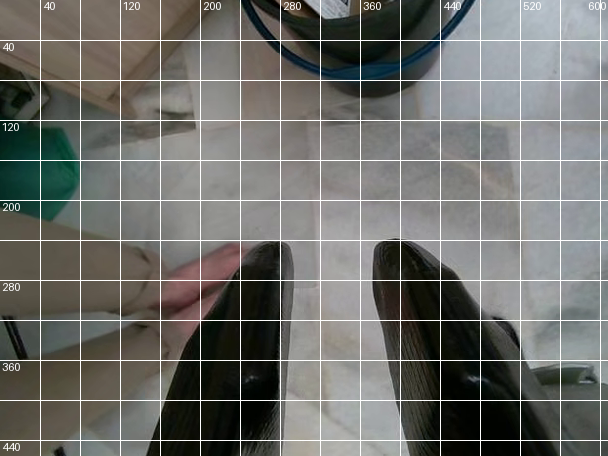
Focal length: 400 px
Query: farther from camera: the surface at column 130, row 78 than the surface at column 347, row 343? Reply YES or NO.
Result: YES
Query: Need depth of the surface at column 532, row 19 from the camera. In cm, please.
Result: 62.3 cm
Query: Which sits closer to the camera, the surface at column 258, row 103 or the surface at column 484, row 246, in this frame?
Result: The surface at column 484, row 246
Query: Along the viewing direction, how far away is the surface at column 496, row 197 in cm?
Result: 61.8 cm
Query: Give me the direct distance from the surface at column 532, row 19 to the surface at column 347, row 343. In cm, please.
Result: 60.0 cm
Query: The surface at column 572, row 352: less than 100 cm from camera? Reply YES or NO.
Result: YES
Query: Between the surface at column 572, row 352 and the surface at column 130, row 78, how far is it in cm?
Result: 88.9 cm
